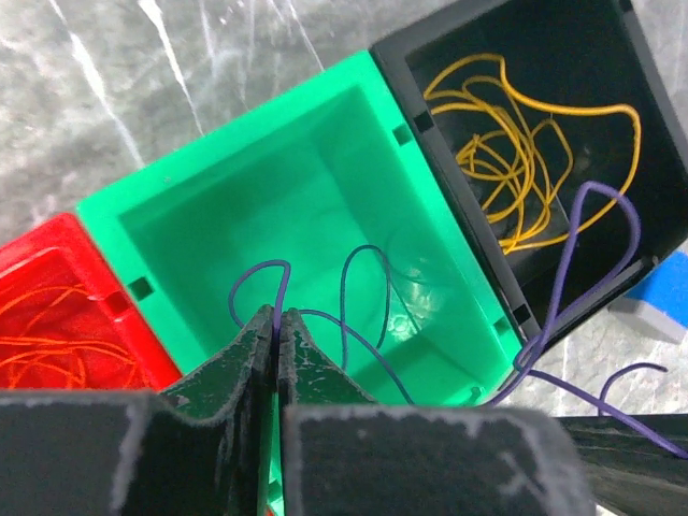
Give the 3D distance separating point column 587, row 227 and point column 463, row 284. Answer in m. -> About 0.142 meters.
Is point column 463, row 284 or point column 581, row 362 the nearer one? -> Point column 463, row 284.
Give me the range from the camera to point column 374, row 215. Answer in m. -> About 0.233 meters.
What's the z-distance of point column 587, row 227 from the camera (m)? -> About 0.293 meters.
